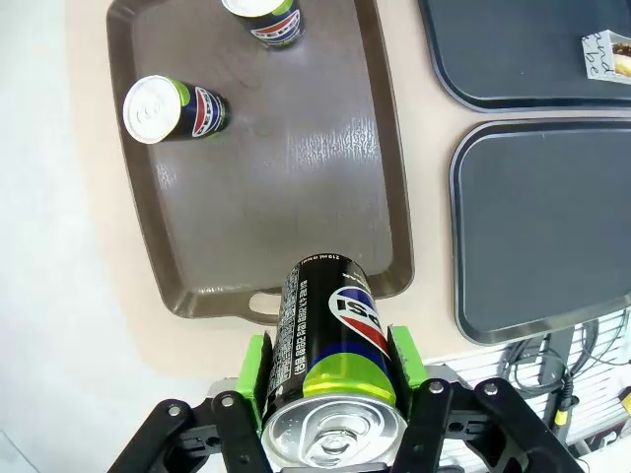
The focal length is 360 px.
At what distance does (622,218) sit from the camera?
349 millimetres

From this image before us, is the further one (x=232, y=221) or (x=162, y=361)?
(x=162, y=361)

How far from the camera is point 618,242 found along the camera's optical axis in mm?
359

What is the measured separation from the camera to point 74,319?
45.2 cm

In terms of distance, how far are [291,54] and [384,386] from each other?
1.052ft

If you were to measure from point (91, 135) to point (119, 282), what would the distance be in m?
0.193

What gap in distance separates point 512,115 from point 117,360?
0.619m

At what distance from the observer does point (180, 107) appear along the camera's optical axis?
0.235 meters

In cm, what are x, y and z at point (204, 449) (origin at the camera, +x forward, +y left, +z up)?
(9.8, 3.6, -6.7)

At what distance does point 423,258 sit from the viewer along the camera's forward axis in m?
0.386

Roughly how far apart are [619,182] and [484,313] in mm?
254

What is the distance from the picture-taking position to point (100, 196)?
0.387 m

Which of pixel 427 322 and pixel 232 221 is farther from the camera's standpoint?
pixel 427 322

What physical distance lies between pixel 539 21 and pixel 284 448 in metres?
0.451

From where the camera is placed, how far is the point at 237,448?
8.1 cm

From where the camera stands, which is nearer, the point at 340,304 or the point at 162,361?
the point at 340,304

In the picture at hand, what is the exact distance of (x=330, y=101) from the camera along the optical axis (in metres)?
0.337

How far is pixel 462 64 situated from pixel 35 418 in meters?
1.077

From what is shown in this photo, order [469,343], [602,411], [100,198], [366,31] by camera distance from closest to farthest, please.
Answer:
[366,31], [100,198], [469,343], [602,411]

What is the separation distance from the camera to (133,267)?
41.3 centimetres

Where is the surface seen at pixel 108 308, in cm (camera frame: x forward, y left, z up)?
(43.7, 28.9, -9.5)

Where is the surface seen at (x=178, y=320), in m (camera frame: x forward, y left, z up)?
(0.432, 0.177, -0.103)

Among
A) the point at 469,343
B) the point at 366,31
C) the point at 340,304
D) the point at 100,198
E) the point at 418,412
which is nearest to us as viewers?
the point at 418,412
